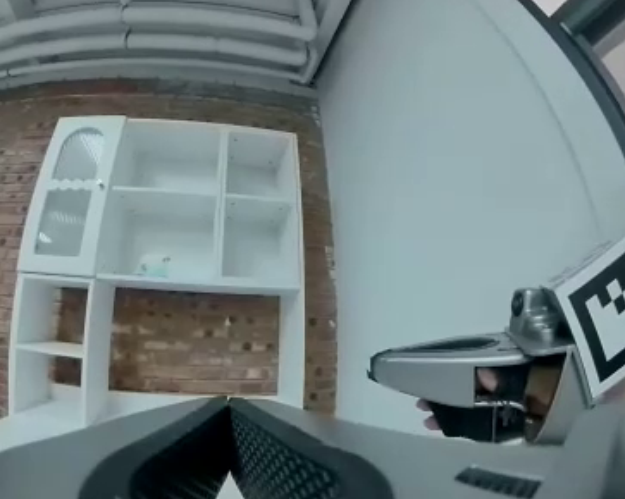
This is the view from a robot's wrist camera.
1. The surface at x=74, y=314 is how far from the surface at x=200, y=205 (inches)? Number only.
28.6
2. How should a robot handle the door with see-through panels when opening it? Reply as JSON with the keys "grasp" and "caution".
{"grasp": "grip the small knob at the edge of the door and pull gently", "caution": "avoid pressing or knocking the see-through panels"}
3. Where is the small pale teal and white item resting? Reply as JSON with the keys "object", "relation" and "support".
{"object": "small pale teal and white item", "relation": "on", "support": "shelf of the white cabinet"}
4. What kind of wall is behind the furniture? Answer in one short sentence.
It is a wall of exposed reddish-brown brick.
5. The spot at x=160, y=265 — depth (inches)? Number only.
28.8
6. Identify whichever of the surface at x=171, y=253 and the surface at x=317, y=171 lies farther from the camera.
surface at x=317, y=171
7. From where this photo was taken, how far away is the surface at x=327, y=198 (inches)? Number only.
56.1
